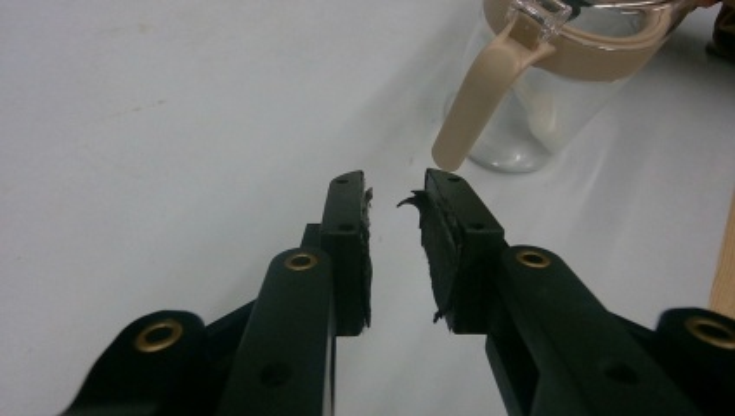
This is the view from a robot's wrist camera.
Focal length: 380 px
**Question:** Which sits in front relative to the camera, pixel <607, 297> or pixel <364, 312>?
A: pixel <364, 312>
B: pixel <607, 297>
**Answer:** A: pixel <364, 312>

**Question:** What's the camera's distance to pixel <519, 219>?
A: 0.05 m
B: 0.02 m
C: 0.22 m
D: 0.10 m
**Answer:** C: 0.22 m

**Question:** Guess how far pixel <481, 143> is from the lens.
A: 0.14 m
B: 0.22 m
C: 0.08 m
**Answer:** B: 0.22 m

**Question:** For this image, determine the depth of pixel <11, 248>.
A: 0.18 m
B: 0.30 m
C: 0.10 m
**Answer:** A: 0.18 m

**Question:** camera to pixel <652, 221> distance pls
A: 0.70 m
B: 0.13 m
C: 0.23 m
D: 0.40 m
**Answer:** C: 0.23 m

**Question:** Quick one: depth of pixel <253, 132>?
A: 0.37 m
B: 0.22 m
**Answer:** B: 0.22 m

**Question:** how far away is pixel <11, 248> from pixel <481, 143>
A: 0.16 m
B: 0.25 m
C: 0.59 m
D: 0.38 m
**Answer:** B: 0.25 m

